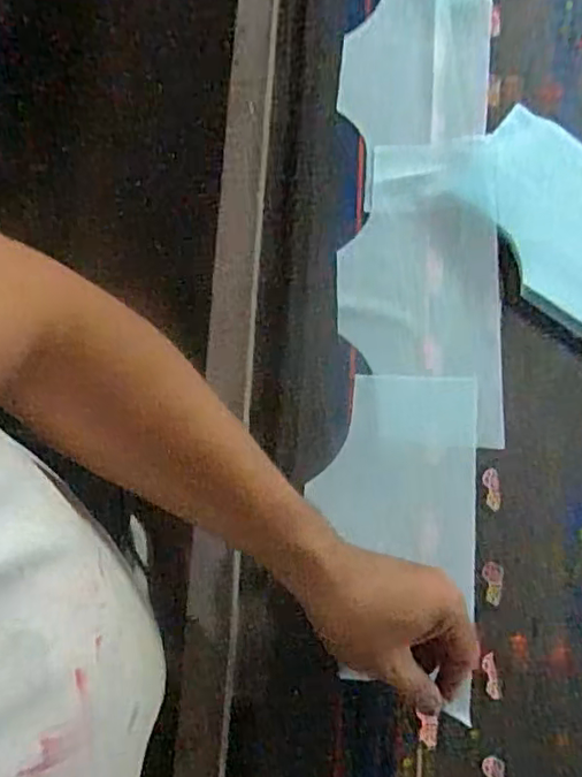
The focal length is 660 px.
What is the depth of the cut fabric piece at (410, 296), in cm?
57.8
